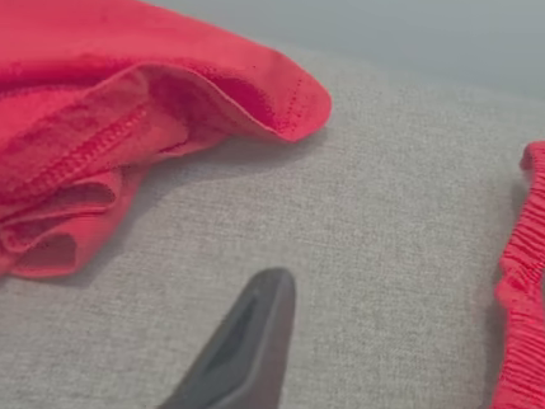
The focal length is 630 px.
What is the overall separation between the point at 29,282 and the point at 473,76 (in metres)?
0.548

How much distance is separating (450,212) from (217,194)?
3.55 inches

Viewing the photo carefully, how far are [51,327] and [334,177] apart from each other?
0.378 feet

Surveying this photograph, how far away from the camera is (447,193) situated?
0.257m

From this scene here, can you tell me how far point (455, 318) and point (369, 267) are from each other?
0.113ft

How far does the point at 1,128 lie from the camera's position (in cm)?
19.3

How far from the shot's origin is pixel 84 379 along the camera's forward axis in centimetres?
17.8

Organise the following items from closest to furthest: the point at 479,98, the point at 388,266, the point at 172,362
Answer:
1. the point at 172,362
2. the point at 388,266
3. the point at 479,98

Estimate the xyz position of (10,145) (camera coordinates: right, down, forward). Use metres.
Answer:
(-0.066, -0.016, 0.184)

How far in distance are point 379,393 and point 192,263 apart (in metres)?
0.073

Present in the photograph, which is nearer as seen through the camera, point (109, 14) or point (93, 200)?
point (93, 200)

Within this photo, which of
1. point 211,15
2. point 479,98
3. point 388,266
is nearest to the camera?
point 388,266

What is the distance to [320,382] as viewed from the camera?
181mm

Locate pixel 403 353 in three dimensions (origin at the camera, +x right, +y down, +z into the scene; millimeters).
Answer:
(39, 46, 190)

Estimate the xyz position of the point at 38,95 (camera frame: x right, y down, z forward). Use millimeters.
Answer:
(-66, -32, 202)

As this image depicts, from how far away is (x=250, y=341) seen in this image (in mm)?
89

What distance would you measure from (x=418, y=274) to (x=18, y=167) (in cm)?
12.4

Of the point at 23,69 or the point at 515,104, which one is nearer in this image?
the point at 23,69

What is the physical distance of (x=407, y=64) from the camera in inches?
25.45

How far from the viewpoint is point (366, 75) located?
0.353 meters

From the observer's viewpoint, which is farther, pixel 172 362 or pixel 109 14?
pixel 109 14

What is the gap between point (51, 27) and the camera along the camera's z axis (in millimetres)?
224

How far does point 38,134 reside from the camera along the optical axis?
0.187m
